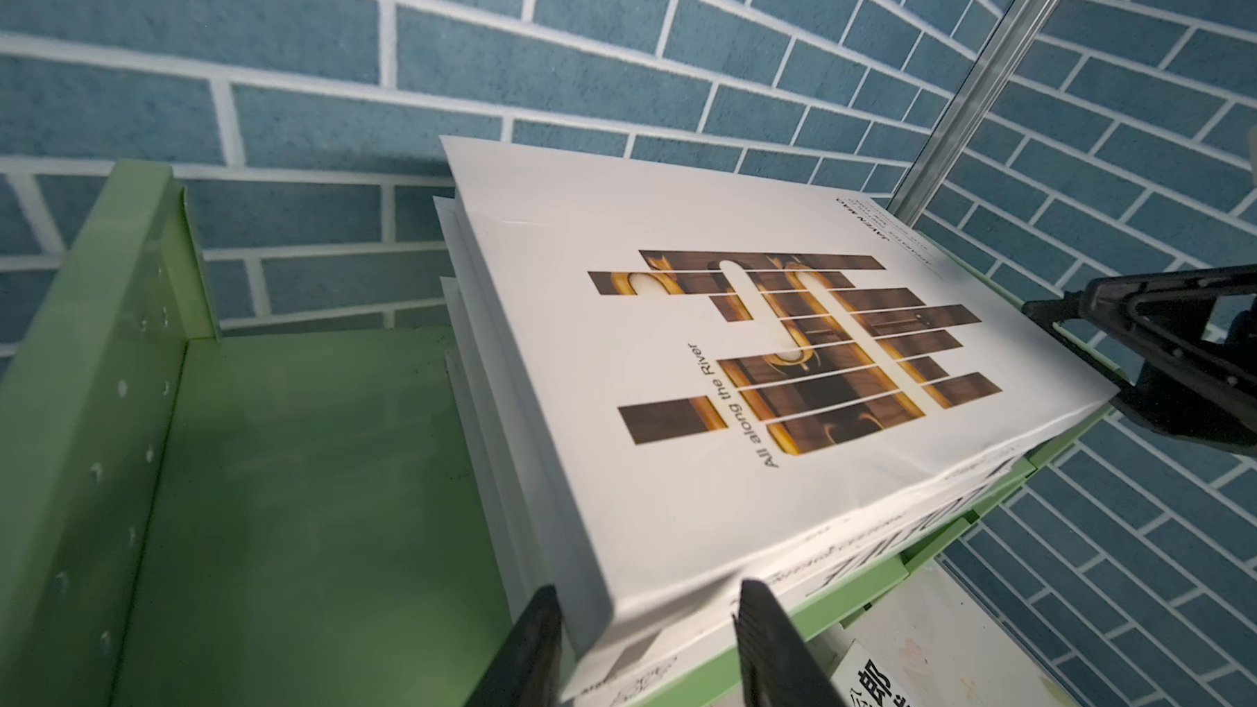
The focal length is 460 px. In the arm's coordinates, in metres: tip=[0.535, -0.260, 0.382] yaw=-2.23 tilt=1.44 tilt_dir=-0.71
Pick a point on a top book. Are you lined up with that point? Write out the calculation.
Top book: pixel (720, 346)
Going straight down, the gripper lands at: (643, 604)
Gap right in the image ≈ 0.022 m
Gap up in the image ≈ 0.073 m
Image right, in the arm's axes = (cos(yaw), sin(yaw)) = (cos(-2.23), sin(-2.23)) = (-0.612, -0.790)
Image up, in the arm's axes = (-sin(yaw), cos(yaw)) = (0.790, -0.612)
Move = gap right × image right + gap up × image up = 0.022 × (-0.612, -0.790) + 0.073 × (0.790, -0.612) = (0.044, -0.062) m
Target = tip + move = (0.535, -0.260) + (0.044, -0.062) = (0.579, -0.322) m
Length of the move = √(0.044² + (-0.062)²) = 0.076 m
Lined up (within 0.02 m)? 0.076 ≥ 0.02, so no
